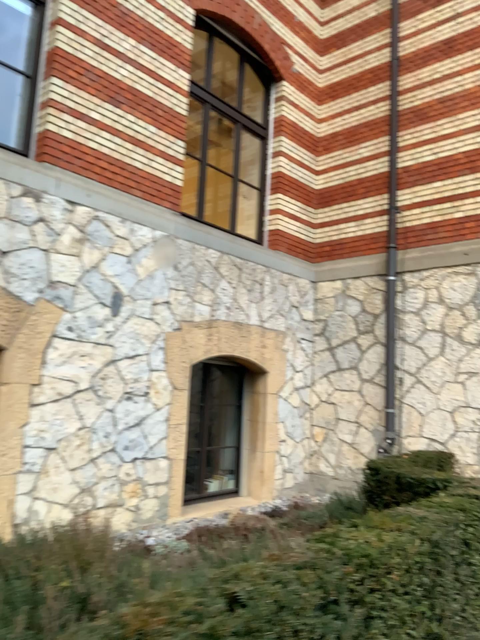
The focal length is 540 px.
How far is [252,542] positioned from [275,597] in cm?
187

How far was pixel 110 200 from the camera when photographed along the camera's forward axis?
495cm

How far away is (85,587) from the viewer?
2.48 metres

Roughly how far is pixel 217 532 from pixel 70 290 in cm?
231

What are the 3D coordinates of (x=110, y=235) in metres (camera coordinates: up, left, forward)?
(0.72, 1.19, 4.93)

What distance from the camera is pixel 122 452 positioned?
16.0 ft

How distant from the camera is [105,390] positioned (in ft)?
15.7

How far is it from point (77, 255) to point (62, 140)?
1.03 meters

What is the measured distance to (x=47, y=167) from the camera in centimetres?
456

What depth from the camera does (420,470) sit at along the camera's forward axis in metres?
3.93

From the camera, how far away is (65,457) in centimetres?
445

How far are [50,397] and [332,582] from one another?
10.5 feet

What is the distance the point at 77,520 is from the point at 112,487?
0.42 m

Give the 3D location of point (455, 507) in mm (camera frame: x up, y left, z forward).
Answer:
(-965, -1072, 2658)

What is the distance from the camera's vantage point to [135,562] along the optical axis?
300 centimetres

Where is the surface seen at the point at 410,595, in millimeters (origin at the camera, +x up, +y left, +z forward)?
(-1136, -689, 2158)

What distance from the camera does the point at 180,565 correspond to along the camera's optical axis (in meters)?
3.11

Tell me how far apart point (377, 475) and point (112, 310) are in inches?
105
